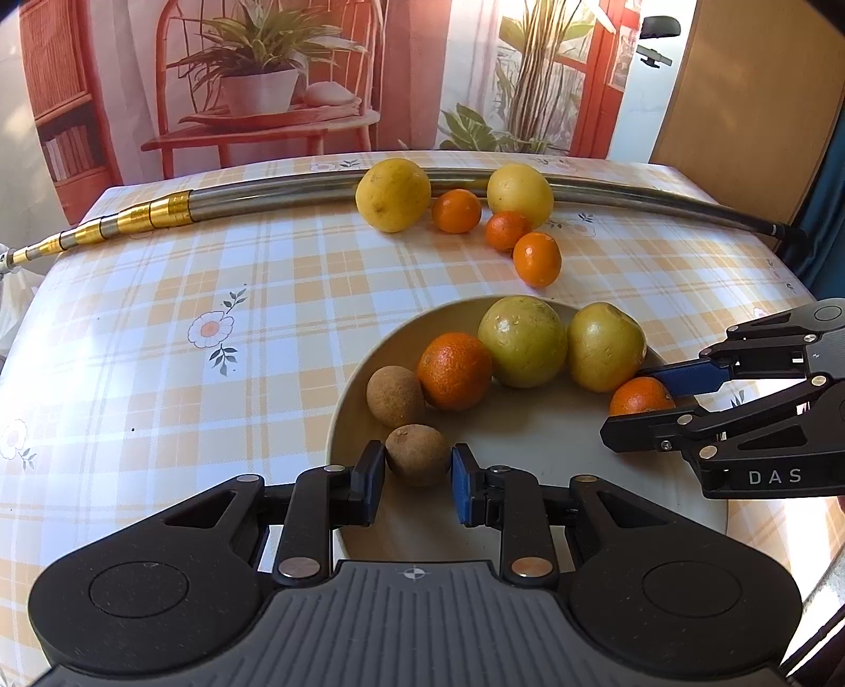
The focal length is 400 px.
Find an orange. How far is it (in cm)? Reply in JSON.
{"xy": [456, 365], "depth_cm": 17.3}
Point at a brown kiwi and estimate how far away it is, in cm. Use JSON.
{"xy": [394, 392], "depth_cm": 17.0}
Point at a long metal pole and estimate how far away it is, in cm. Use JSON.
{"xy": [180, 208], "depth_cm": 28.0}
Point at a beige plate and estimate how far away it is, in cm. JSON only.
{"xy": [544, 430], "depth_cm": 19.0}
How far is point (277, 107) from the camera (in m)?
0.574
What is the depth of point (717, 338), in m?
0.257
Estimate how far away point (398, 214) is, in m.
0.271
